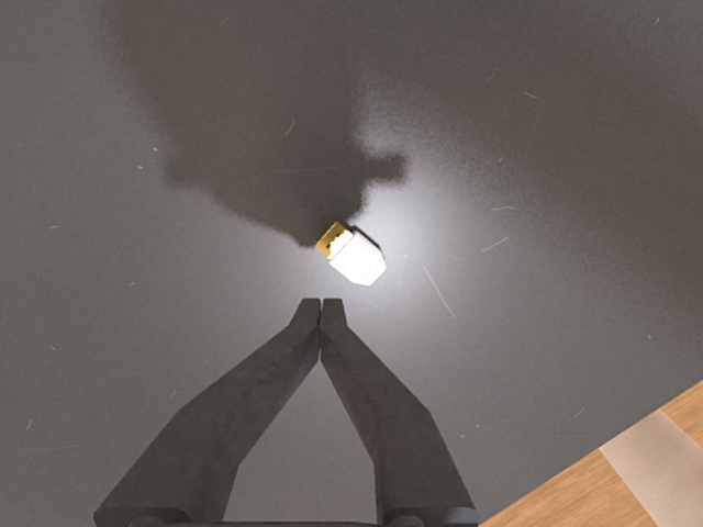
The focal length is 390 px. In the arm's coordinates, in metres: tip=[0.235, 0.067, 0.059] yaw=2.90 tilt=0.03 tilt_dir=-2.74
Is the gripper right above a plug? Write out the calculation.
Plug: pixel (352, 254)
Spot straight below the gripper: (327, 264)
Error right in the picture: about 0.010 m
Error up in the picture: about 0.008 m
Picture right, in the arm's axes = (cos(yaw), sin(yaw)) = (cos(2.90), sin(2.90)) = (-0.971, 0.239)
Picture up, in the arm's axes = (-sin(yaw), cos(yaw)) = (-0.239, -0.971)
Move = error right * picture right + error up * picture up = 0.010 * (-0.971, 0.239) + 0.008 * (-0.239, -0.971) = (-0.012, -0.005) m
New position = tip + move = (0.235, 0.067) + (-0.012, -0.005) = (0.223, 0.062) m
Distance to move = sqrt((-0.012)^2 + (-0.005)^2) = 0.013 m
Lined up (within 0.02 m)? 0.013 < 0.02, so yes
